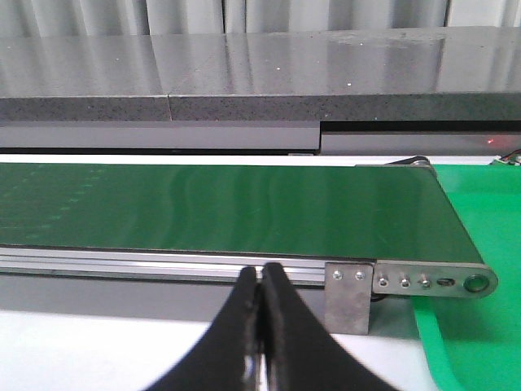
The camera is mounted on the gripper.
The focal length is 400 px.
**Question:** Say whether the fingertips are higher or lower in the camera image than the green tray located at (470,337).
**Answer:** higher

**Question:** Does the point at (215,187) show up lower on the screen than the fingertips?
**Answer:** no

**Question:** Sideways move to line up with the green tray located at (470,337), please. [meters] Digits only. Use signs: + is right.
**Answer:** 0.156

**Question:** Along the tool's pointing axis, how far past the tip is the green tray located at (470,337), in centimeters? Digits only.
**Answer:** 14.9

